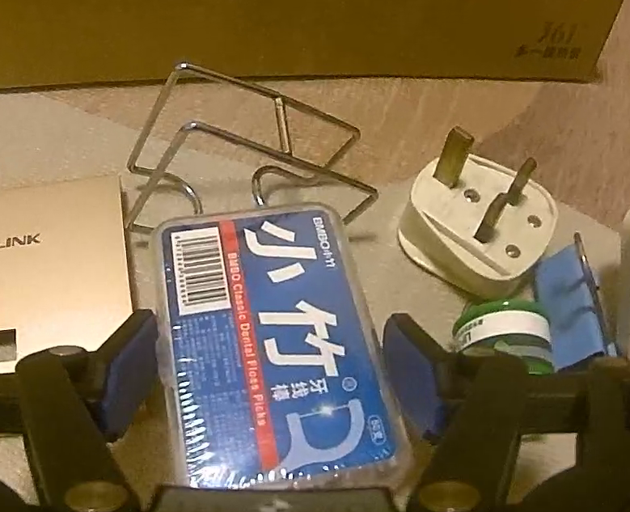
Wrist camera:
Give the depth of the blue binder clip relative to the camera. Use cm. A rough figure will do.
18
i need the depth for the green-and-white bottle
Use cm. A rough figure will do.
16
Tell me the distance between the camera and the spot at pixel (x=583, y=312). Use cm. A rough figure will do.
18
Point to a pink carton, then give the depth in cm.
Not in frame.
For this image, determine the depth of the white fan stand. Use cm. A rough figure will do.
Can't see any white fan stand.
